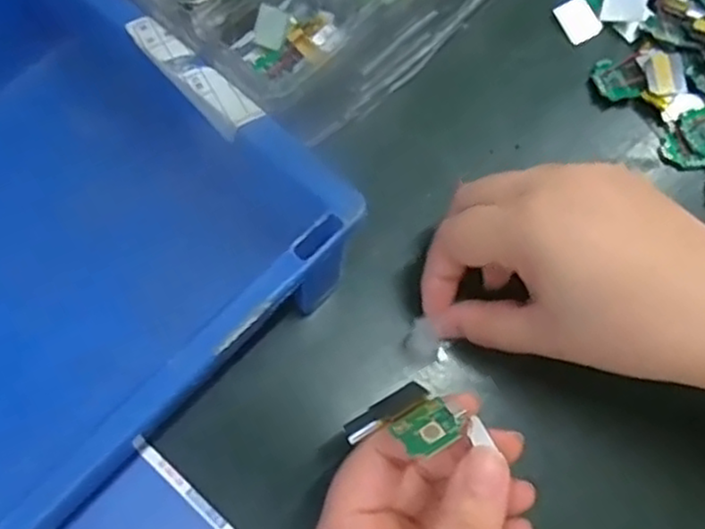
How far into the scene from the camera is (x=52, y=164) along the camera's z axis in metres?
0.366

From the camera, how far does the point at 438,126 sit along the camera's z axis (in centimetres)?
36.7

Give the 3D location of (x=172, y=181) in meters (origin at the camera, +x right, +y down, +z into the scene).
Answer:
(-0.096, -0.044, 0.375)

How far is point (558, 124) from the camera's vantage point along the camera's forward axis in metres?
0.378

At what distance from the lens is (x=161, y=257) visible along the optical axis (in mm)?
380

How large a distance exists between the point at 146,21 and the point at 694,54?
0.275m

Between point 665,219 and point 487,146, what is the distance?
11.5 cm

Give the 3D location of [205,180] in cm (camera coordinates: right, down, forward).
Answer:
(-7.8, -4.5, 37.5)

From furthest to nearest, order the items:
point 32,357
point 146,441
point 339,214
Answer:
point 32,357 > point 146,441 > point 339,214

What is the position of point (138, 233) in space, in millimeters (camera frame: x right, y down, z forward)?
(-115, -17, 377)

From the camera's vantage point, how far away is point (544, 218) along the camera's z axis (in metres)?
0.270

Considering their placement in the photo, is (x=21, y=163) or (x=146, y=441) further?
(x=21, y=163)

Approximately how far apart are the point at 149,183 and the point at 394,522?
21.6 cm

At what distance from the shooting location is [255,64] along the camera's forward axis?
1.051 feet

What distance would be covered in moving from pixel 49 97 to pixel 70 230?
0.069 m

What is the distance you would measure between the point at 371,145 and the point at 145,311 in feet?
0.489

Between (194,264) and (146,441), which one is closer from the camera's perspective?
(146,441)

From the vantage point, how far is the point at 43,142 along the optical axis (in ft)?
1.196

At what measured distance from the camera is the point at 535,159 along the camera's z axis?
36.7 cm

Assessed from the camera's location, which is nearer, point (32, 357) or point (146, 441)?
point (146, 441)

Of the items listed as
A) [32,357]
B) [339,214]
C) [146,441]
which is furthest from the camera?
[32,357]

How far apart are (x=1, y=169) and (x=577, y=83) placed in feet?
1.004

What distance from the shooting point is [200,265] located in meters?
0.382
